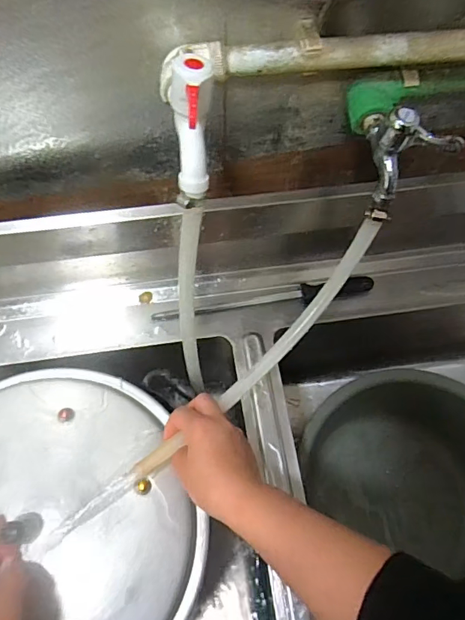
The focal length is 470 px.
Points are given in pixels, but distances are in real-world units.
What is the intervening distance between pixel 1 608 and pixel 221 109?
48.2cm

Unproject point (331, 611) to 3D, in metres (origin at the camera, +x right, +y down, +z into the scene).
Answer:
(0.068, 0.209, 0.327)

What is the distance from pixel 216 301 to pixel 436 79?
0.331 m

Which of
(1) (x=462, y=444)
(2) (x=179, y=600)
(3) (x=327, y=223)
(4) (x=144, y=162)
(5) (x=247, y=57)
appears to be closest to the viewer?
(5) (x=247, y=57)

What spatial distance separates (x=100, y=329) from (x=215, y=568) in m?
0.361

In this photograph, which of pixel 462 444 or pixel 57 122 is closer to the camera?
pixel 57 122

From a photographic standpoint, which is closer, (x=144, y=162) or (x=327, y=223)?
(x=144, y=162)

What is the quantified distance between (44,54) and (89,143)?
9.9 cm

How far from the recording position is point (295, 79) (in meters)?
0.443

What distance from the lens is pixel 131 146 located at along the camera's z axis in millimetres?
499

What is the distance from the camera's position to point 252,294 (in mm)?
595

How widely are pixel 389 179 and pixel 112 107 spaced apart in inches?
10.68

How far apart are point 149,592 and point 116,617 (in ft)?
0.115

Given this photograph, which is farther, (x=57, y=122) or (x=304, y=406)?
(x=304, y=406)

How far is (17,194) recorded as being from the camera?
532 mm

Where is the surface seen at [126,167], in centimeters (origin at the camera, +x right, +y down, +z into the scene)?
(-11.7, -15.8, 52.4)

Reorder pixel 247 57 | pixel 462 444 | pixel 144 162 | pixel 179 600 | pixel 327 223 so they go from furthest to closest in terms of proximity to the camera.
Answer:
pixel 462 444, pixel 327 223, pixel 144 162, pixel 179 600, pixel 247 57

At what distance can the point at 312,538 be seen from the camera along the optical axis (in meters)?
0.347

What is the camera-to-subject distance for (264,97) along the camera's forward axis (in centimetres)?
47.6

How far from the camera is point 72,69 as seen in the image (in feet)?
1.362

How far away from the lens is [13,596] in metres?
0.382

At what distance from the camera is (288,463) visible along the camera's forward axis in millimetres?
510

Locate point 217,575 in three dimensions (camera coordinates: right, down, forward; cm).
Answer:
(-2.0, 35.7, 63.6)
